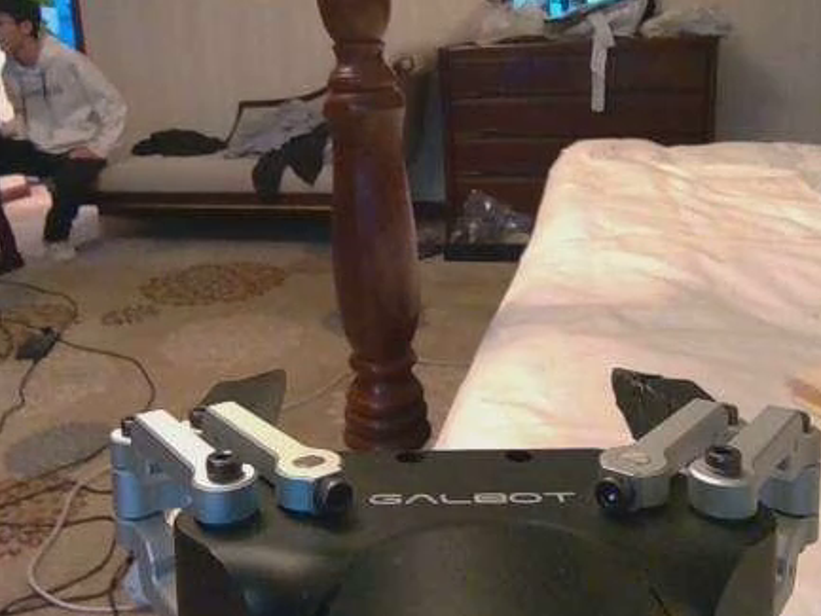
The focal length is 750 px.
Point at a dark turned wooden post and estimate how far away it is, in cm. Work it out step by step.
Pixel: (374, 218)
Edge pixels: (326, 101), (400, 95)
Size in the image = sqrt((400 - 326)^2 + (101 - 95)^2) = 74 px
Real size: about 8.1 cm
Distance = focal length * real size / size in the image = 750 * 8.1 / 74 = 82.1 cm
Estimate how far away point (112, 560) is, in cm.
134.8
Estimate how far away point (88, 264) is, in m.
3.349
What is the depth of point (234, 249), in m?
3.517
